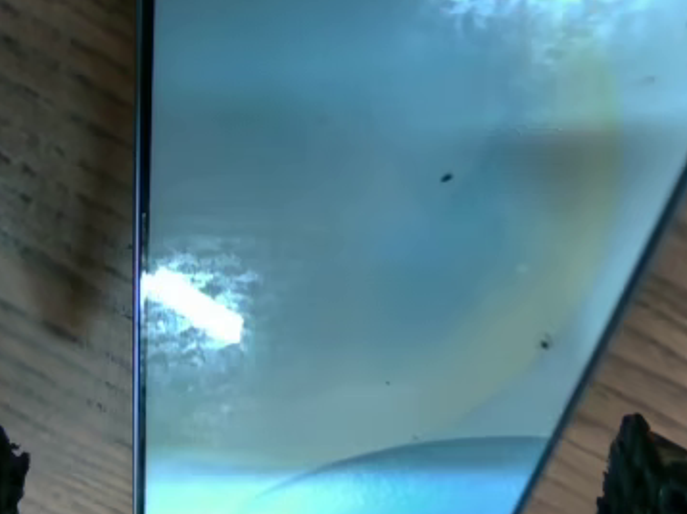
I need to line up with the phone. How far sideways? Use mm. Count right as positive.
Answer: +17
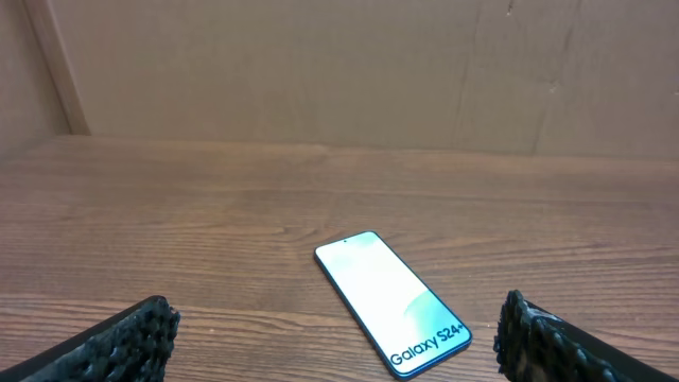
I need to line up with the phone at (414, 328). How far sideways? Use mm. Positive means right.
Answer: +61
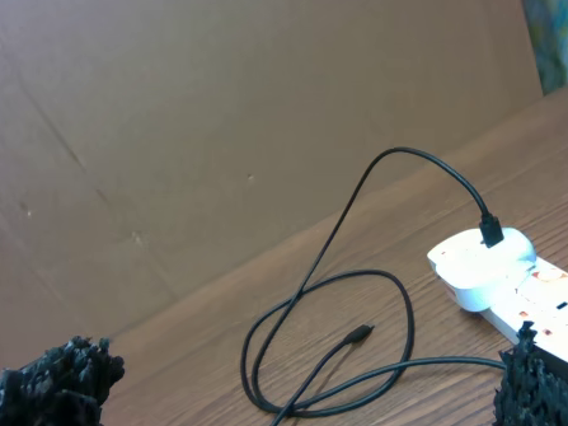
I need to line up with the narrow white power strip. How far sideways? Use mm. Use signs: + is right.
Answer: +145
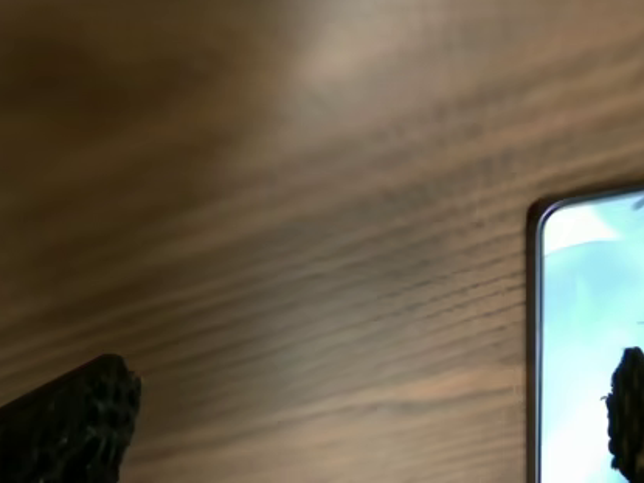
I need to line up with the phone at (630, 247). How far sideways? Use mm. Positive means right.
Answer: +92
